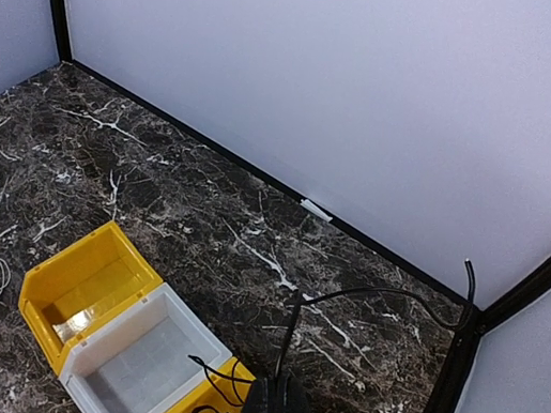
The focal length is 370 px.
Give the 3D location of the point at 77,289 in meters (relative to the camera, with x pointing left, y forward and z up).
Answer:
(0.281, 0.461, -0.118)

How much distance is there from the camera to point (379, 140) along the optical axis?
1.694ft

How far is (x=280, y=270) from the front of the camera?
1.801ft

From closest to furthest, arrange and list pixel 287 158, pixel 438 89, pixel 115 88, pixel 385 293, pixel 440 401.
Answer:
pixel 438 89 < pixel 440 401 < pixel 385 293 < pixel 287 158 < pixel 115 88

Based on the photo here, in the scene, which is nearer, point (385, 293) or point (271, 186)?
point (385, 293)

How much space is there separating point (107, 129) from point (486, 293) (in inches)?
30.67

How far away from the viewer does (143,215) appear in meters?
0.57

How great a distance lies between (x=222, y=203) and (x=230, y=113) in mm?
172

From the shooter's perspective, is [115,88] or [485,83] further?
[115,88]

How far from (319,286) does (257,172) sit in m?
0.24

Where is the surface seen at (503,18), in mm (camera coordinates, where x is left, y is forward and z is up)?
(-256, 320, 211)

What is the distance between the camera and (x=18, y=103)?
695 millimetres

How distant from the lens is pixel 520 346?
431 mm

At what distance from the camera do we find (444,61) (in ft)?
1.29

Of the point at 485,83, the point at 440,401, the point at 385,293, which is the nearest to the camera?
the point at 485,83

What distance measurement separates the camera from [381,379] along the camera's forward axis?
1.510 ft

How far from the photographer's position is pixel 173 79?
689 mm

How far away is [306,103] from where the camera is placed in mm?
552

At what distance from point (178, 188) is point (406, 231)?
39.2 centimetres

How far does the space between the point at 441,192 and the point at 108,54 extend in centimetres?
77.6

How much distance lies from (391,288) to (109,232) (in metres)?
0.43

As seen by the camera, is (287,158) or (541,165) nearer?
(541,165)

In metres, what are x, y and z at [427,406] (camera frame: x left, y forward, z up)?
(-0.216, 0.438, -0.283)
